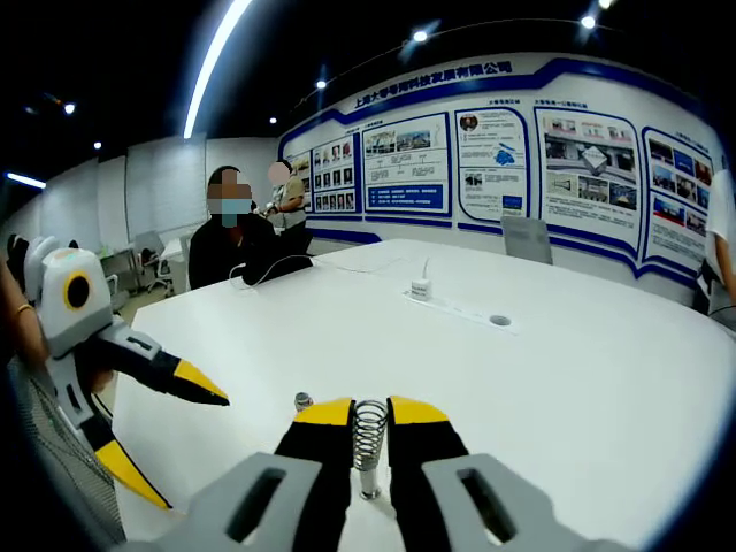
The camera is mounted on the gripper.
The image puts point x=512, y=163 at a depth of 1.6 meters.
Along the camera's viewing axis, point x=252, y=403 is 0.2 meters out.
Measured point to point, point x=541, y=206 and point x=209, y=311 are 2.2 meters apart.
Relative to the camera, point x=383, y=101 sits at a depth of 2.2 meters.
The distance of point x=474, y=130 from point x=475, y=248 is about 1.1 meters.
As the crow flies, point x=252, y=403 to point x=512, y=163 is 2.2 meters.
